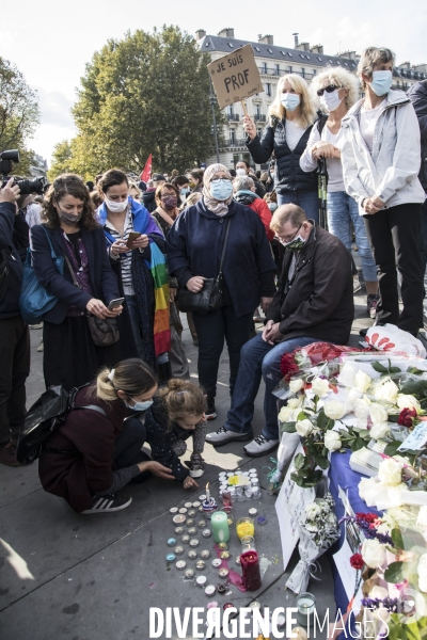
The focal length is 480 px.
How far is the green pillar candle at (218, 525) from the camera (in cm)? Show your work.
Edges: (218, 510), (221, 543)
Real size ≈ 16.5 cm
Apparent size = √((221 − 218)² + (543 − 510)²) = 33 px
Depth = focal length × real size / apparent size = 480 × 16.5 / 33 = 240.0 cm
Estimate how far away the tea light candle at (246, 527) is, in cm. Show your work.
Edges: (241, 518), (241, 540)
Real size ≈ 11.3 cm
Apparent size = 540 − 518 = 22 px
Depth = focal length × real size / apparent size = 480 × 11.3 / 22 = 246.5 cm
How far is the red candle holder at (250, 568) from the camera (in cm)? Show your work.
Edges: (248, 550), (253, 591)
Real size ≈ 18.4 cm
Apparent size = √((253 − 248)² + (591 − 550)²) = 41 px
Depth = focal length × real size / apparent size = 480 × 18.4 / 41 = 215.4 cm
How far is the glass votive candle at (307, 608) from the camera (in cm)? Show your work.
Edges: (305, 592), (307, 627)
Real size ≈ 14.3 cm
Apparent size = √((307 − 305)² + (627 − 592)²) = 35 px
Depth = focal length × real size / apparent size = 480 × 14.3 / 35 = 196.1 cm
